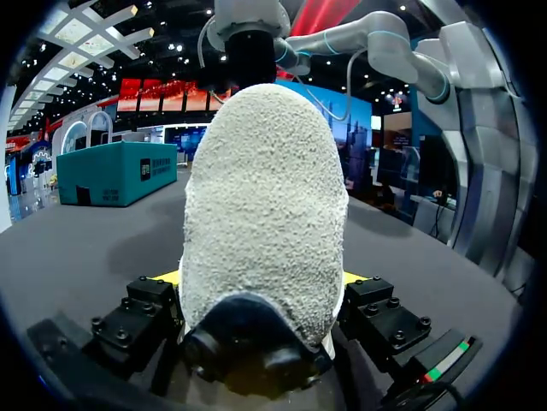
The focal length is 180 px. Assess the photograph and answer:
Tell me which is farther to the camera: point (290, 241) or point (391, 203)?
point (391, 203)

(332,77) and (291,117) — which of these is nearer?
(291,117)

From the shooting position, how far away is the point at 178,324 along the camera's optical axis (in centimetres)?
6.7

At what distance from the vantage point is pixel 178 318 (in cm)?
6.9

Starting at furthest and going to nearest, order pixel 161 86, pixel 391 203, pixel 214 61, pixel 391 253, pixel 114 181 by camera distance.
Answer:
pixel 161 86, pixel 391 203, pixel 114 181, pixel 391 253, pixel 214 61

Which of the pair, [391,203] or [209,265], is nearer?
[209,265]

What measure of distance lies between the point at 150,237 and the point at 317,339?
0.23 metres

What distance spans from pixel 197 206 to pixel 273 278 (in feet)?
0.11

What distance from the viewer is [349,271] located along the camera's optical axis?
16.6 cm

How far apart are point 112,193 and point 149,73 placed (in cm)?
629.5

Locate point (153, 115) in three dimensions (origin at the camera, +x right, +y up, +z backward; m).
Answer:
(-3.642, 2.860, -4.411)

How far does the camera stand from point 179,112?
4744 mm

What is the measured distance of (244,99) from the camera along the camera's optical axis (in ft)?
0.18

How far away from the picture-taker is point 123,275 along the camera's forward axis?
0.12m

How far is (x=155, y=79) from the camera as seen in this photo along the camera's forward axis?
3.92 metres

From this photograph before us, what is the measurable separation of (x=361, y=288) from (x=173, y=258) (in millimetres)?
178

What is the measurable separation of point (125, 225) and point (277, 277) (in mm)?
291

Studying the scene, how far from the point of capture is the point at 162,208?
0.32 m

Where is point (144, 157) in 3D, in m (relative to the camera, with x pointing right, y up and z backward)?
(-0.312, 0.119, -0.373)

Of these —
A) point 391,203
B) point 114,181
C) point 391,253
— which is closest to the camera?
point 391,253

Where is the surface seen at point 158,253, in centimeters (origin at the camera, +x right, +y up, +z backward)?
(-12.3, -5.5, -17.2)

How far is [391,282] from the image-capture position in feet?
0.46

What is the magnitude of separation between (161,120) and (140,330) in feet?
20.54
